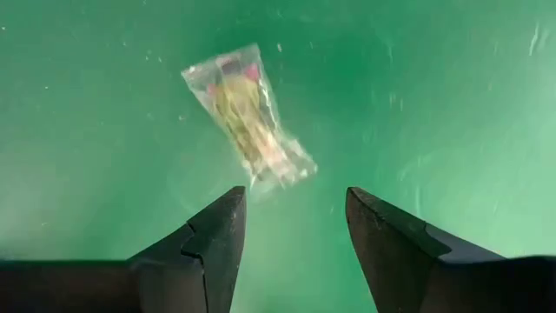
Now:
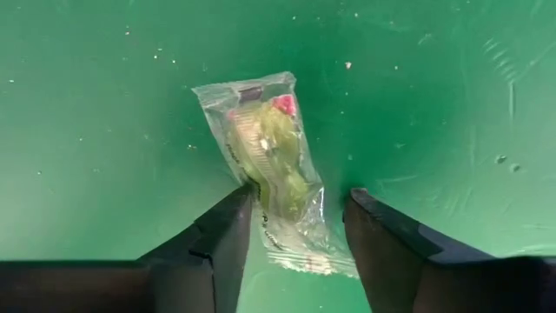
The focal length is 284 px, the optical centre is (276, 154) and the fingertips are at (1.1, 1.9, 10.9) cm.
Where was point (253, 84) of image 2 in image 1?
[229, 57]
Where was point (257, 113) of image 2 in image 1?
[235, 86]
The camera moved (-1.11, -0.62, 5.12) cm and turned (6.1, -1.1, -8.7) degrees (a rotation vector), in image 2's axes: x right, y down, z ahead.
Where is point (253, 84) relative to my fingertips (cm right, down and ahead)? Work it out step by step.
In image 1: (229, 57)
Lens distortion: small
With the camera's turn undone = (229, 57) rotated by (-6.1, 1.1, 8.7) degrees = (248, 84)
Disparity in x = 248 - 253 = -5 px, too small to triangulate
Depth by eye ≈ 9.3 cm
Right of the camera = (x - centre x) × depth / focal length = (253 - 276) × 9.3 / 284 = -0.8 cm
Down from the camera = (y - centre y) × depth / focal length = (84 - 154) × 9.3 / 284 = -2.3 cm
From the fingertips = (right, down, depth) - fingertips = (-0.8, -2.3, 9.3) - (1.1, 1.9, 10.9) = (-1.9, -4.2, -1.6) cm
Between the fingers? no
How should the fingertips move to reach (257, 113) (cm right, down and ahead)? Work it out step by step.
In image 1: (235, 86)
Lens distortion: small
With the camera's turn undone = (235, 86) rotated by (-6.1, 1.1, 8.7) degrees = (250, 112)
Disparity in x = 250 - 257 = -7 px, too small to triangulate
Depth by eye ≈ 9.5 cm
Right of the camera = (x - centre x) × depth / focal length = (257 - 276) × 9.5 / 284 = -0.6 cm
Down from the camera = (y - centre y) × depth / focal length = (113 - 154) × 9.5 / 284 = -1.4 cm
From the fingertips = (right, down, depth) - fingertips = (-0.6, -1.4, 9.5) - (1.1, 1.9, 10.9) = (-1.7, -3.3, -1.4) cm
Between the fingers? no
